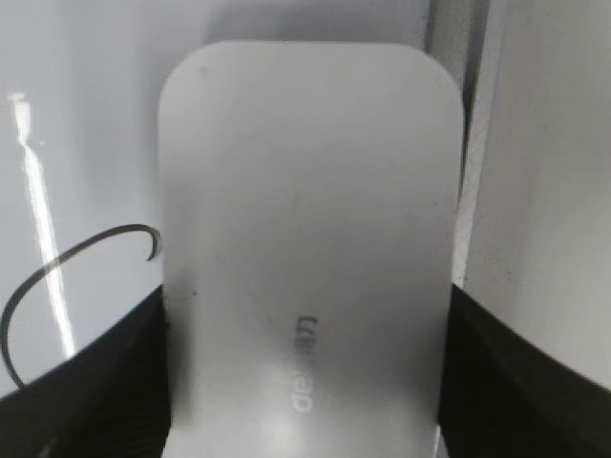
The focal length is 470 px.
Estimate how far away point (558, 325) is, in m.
0.152
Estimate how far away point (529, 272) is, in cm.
14.6
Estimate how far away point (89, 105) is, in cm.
13.2
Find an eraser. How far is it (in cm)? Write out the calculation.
Pixel: (305, 238)
Endpoints: (164, 249), (451, 249)
Apparent size = 451 − 164 = 287 px
Real size ≈ 6.0 cm
Distance = focal length × real size / apparent size = 470 × 6.0 / 287 = 9.8 cm
